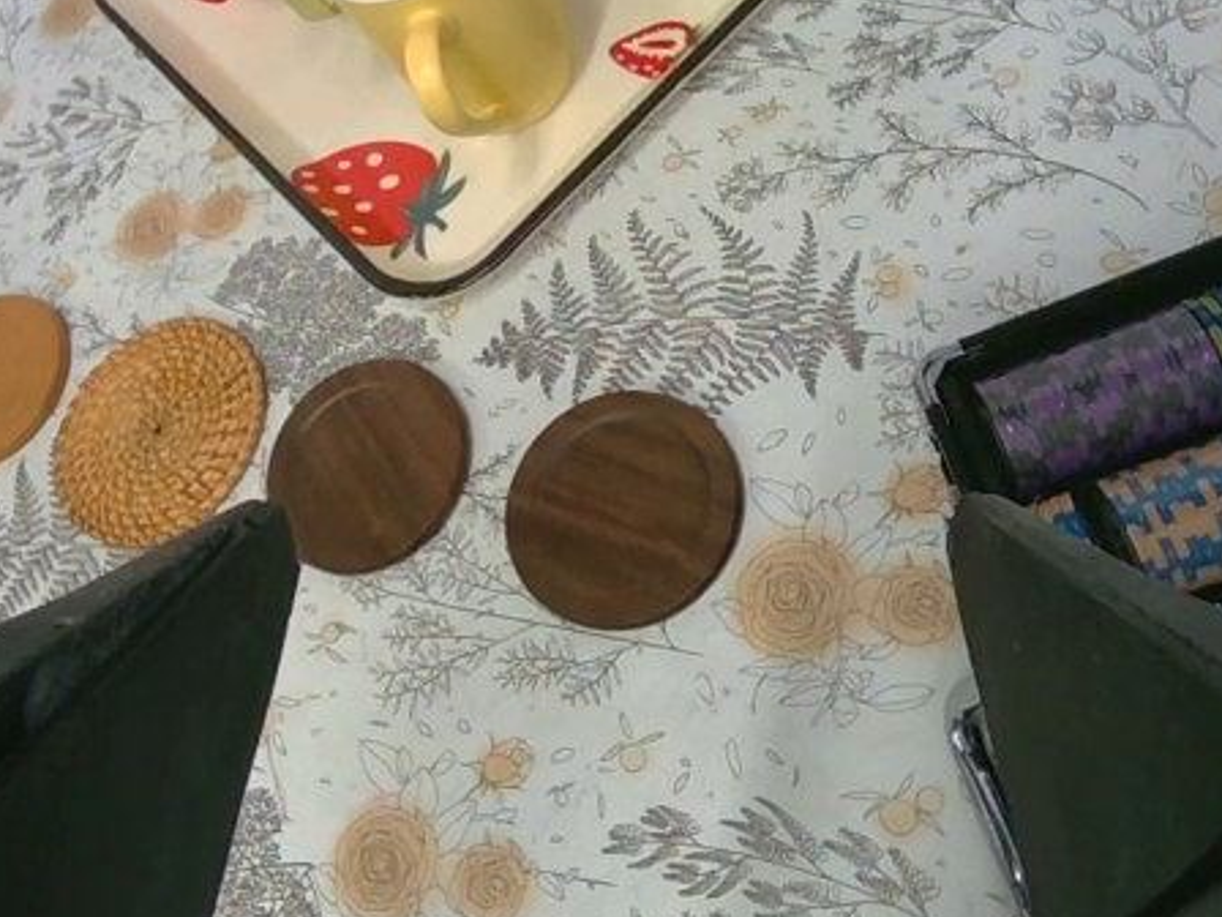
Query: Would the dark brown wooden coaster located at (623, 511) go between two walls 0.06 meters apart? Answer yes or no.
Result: No
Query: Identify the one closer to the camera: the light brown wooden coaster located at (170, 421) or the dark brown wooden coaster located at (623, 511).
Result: The dark brown wooden coaster
